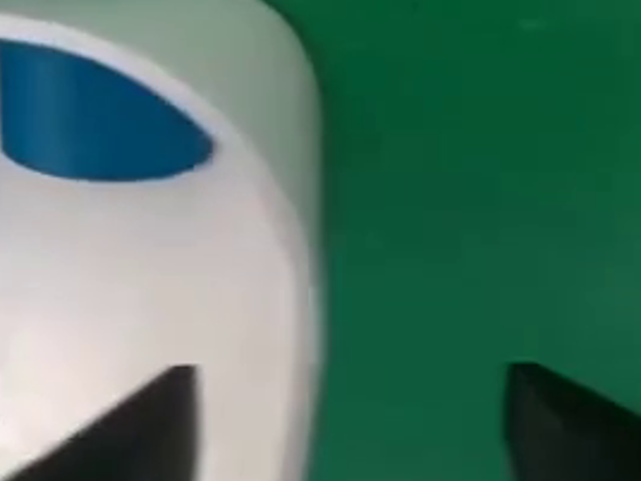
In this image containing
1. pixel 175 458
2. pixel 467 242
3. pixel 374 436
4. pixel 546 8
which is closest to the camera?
pixel 175 458

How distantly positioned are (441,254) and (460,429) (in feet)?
0.158

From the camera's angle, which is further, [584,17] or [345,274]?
[345,274]

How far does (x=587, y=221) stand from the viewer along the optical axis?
157mm

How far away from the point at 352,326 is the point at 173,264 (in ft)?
0.141

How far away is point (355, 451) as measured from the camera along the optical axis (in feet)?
0.635

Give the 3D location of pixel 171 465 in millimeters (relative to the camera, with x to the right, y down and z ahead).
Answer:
(-17, 25, 85)

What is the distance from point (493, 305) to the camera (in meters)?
0.169

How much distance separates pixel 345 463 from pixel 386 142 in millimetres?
87

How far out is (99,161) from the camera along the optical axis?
12.1 cm

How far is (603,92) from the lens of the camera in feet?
0.476

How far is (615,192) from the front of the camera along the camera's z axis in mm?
153

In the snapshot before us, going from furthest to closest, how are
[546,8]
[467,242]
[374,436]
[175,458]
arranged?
[374,436] > [467,242] > [546,8] > [175,458]

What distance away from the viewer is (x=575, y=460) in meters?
0.085

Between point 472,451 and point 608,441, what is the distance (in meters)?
0.114

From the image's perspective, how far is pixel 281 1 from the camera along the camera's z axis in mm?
144

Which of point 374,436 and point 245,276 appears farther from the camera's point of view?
point 374,436

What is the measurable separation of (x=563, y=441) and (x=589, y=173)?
0.077 m

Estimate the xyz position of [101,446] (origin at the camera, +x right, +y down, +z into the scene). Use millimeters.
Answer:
(-22, 21, 76)

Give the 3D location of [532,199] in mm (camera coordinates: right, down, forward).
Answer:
(42, -8, 156)

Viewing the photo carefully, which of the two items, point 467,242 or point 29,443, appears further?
point 29,443

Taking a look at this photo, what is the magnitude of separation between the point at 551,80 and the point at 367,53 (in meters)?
0.034

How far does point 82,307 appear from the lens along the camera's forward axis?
0.172 metres
